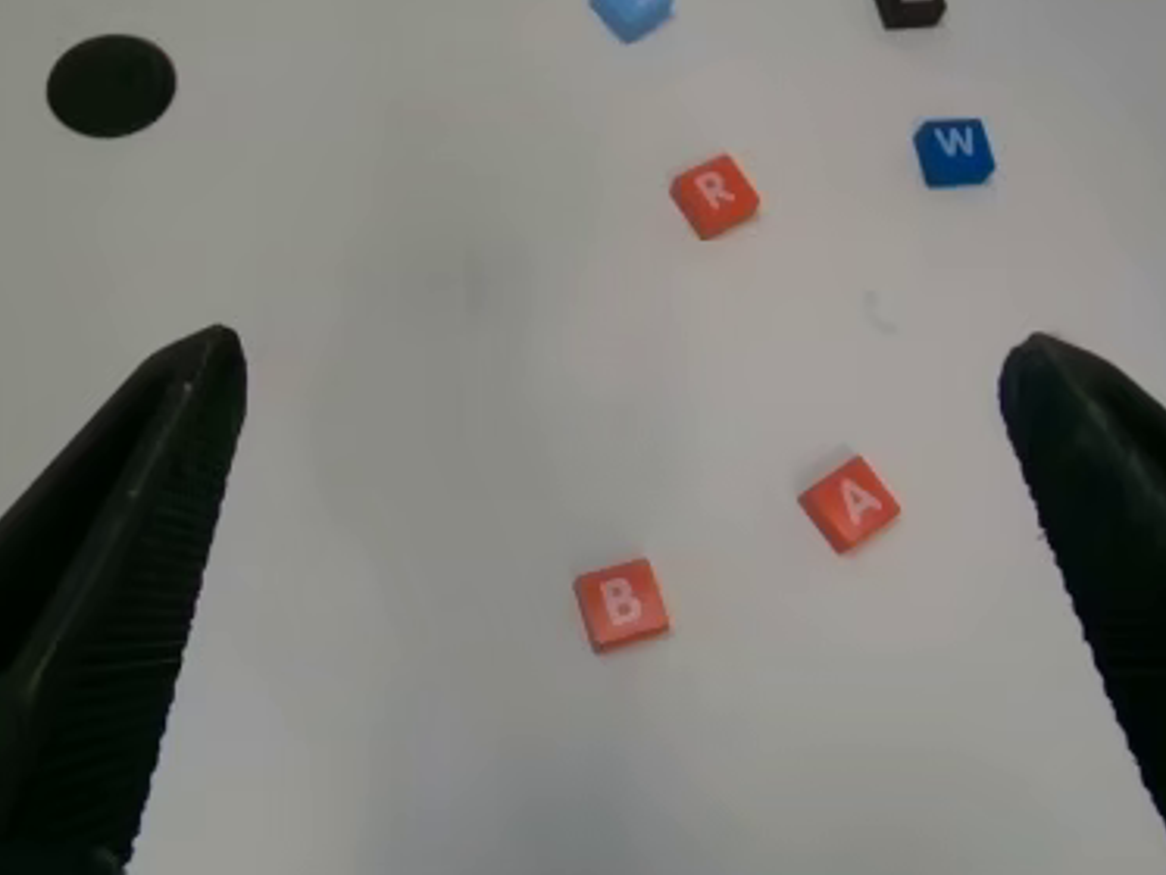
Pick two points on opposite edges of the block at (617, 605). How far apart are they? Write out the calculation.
True size ≈ 3.1 cm
Opposite edges: (585, 615), (660, 593)
Apparent size = √((660 − 585)² + (615 − 593)²) = 78 px
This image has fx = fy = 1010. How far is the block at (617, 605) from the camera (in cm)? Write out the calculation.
Distance = focal length × true size / apparent size = 1010 × 3.1 / 78 = 40.1 cm
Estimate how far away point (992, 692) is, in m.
0.411
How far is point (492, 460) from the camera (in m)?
0.426
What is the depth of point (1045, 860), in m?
0.389
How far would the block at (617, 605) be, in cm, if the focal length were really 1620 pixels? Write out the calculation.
Distance = focal length × true size / apparent size = 1620 × 3.1 / 78 = 64.4 cm
